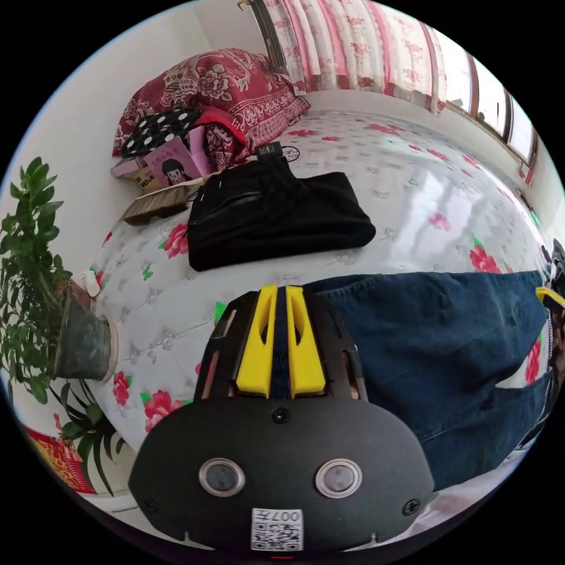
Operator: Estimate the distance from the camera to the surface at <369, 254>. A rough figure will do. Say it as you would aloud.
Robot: eleven inches
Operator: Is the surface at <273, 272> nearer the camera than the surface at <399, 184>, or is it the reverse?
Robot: the surface at <273, 272>
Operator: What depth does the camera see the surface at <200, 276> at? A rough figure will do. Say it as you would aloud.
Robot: thirteen inches
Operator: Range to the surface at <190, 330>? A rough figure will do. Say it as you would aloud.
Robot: eleven inches
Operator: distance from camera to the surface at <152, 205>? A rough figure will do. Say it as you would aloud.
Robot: seventeen inches
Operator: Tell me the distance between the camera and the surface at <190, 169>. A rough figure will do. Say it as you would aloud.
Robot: eighteen inches
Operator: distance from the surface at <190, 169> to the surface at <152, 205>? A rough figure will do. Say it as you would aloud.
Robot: seven inches
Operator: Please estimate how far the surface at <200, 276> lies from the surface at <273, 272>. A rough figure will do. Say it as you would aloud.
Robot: six inches
